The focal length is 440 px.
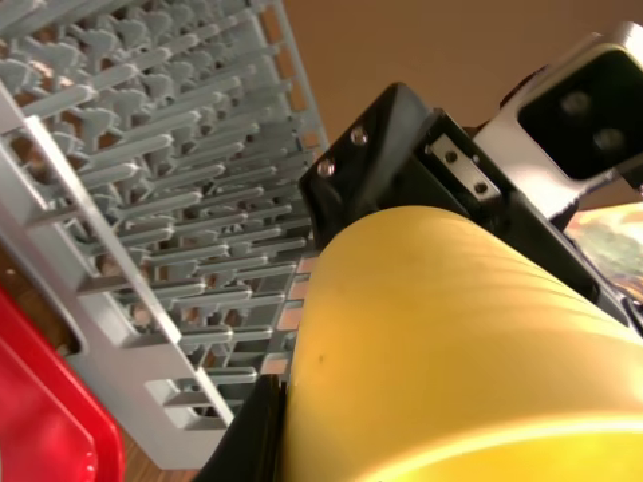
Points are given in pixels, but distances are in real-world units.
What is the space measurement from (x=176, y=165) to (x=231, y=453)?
40.4 cm

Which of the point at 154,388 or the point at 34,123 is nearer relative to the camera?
the point at 34,123

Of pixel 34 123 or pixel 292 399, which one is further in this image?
pixel 34 123

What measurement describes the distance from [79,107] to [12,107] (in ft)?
0.518

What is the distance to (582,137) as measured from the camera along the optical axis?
0.562 ft

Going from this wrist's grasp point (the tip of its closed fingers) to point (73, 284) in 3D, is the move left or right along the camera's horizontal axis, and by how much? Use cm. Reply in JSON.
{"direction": "left", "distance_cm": 14.7}

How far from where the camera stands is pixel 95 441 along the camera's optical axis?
310 mm

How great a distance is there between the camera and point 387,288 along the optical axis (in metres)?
0.084

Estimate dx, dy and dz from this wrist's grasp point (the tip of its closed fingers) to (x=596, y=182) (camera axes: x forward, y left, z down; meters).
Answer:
(0.087, -0.118, -0.057)

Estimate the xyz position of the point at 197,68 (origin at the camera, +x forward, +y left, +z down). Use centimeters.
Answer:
(47.7, 13.9, -19.3)

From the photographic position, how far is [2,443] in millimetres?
251

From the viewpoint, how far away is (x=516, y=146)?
184mm

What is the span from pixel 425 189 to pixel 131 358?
0.232 metres

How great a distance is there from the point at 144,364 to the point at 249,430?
261 millimetres

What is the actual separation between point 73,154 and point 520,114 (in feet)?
1.012

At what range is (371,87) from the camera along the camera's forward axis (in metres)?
0.761

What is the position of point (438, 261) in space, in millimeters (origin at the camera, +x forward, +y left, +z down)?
(87, -23, 4)

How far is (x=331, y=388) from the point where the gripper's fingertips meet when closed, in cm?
2.9

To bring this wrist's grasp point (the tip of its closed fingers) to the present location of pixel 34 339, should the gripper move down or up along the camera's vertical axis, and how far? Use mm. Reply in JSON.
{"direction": "down", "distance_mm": 30}

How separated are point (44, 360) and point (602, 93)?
33.4 cm

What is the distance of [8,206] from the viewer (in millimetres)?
229

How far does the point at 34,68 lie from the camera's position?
0.978 ft

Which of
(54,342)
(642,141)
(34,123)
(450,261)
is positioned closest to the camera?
(450,261)

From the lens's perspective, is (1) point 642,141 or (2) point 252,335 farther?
(2) point 252,335

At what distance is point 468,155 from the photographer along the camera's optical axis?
0.178 meters

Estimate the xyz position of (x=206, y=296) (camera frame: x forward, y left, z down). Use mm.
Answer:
(411, 111, 54)

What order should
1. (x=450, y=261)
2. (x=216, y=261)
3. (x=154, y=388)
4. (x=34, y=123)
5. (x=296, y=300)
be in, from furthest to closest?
(x=296, y=300)
(x=216, y=261)
(x=154, y=388)
(x=34, y=123)
(x=450, y=261)
